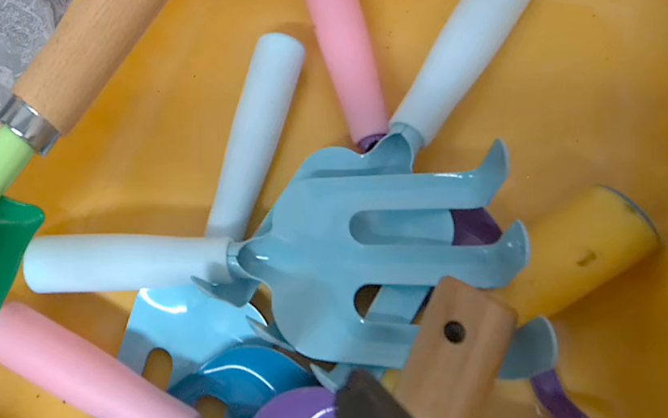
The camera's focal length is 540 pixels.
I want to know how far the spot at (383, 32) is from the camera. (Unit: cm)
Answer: 28.4 centimeters from the camera.
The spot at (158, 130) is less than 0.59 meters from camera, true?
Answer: Yep.
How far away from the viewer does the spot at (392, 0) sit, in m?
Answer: The depth is 0.289 meters.
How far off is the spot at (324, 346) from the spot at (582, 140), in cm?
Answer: Looks like 13.2 centimeters.
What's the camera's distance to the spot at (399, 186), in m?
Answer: About 0.231 meters.
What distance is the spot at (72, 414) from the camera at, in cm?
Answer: I'd say 23.9 centimeters.
